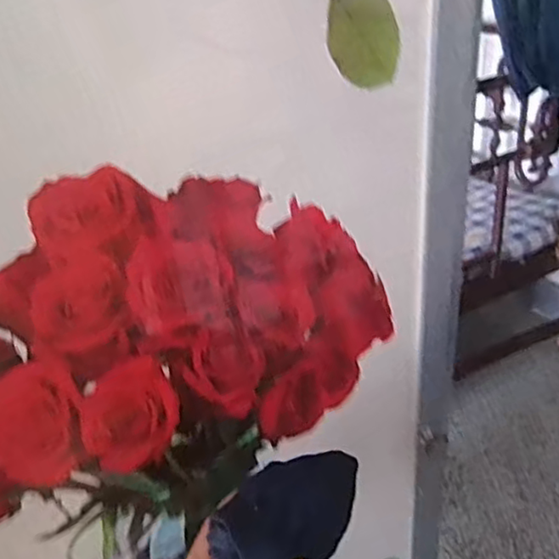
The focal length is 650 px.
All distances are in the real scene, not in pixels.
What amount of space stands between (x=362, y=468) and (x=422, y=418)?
16.5cm

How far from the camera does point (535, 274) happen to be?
2753 millimetres

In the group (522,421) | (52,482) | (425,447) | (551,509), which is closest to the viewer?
(52,482)

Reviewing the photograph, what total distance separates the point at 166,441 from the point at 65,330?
11.1 centimetres

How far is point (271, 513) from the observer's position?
0.336 m

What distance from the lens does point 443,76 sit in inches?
15.90

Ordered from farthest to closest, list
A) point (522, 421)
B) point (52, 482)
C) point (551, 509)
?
point (522, 421), point (551, 509), point (52, 482)

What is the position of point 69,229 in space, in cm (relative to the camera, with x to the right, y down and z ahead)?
(-10.6, -2.4, 33.1)

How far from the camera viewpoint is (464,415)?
2354 millimetres

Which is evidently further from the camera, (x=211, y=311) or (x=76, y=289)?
(x=211, y=311)

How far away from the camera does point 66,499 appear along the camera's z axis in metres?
0.396

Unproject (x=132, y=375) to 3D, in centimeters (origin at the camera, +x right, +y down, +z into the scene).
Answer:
(-8.7, 5.7, 38.3)

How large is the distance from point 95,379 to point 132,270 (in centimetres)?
6.9

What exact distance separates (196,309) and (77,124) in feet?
0.694

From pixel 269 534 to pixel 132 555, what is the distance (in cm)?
15.9

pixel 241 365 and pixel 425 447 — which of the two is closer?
pixel 241 365

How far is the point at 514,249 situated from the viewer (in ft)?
7.004

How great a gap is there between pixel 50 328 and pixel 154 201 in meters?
0.087

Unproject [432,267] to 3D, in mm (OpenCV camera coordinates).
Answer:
(111, -8, 468)

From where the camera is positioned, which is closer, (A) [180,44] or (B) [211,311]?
(B) [211,311]

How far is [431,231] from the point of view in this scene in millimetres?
454

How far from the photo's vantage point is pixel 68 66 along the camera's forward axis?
1.602ft

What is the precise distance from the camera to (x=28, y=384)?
0.351m
